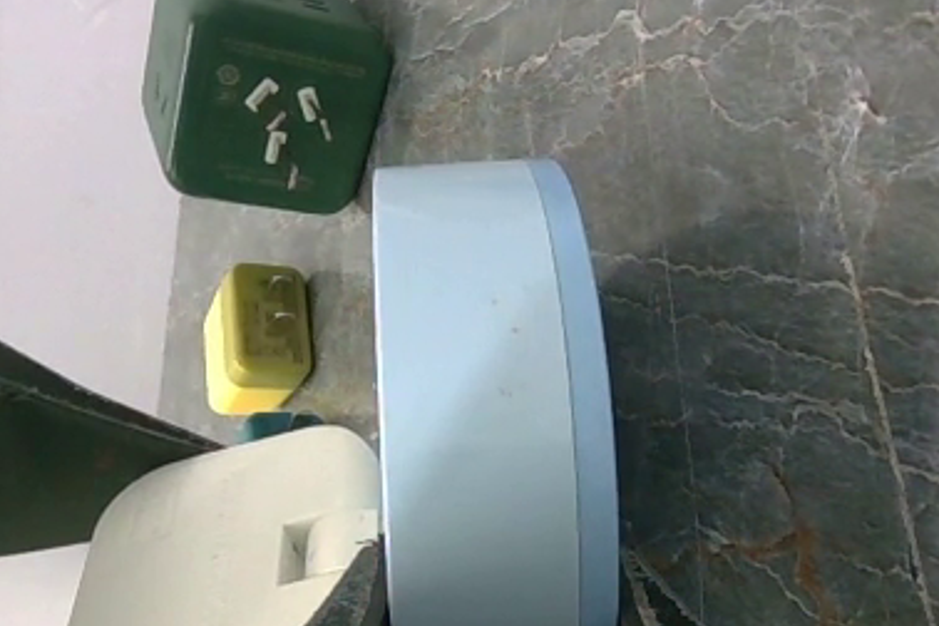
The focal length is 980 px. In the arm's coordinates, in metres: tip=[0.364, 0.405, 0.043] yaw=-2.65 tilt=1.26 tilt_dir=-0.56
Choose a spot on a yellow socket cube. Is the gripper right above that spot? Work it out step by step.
Yellow socket cube: pixel (259, 321)
Spot straight below the gripper: (681, 566)
Gap right in the picture ≈ -0.186 m
Gap up in the picture ≈ 0.078 m
Picture right, in the arm's axes = (cos(yaw), sin(yaw)) = (cos(-2.65), sin(-2.65)) = (-0.882, -0.472)
Picture up, in the arm's axes = (-sin(yaw), cos(yaw)) = (0.472, -0.882)
Move = gap right × picture right + gap up × picture up = -0.186 × (-0.882, -0.472) + 0.078 × (0.472, -0.882) = (0.201, 0.019) m
Target = tip + move = (0.364, 0.405) + (0.201, 0.019) = (0.565, 0.424) m
Distance to move = √(0.201² + 0.019²) = 0.202 m
Lined up (within 0.02 m)? 0.202 ≥ 0.02, so no
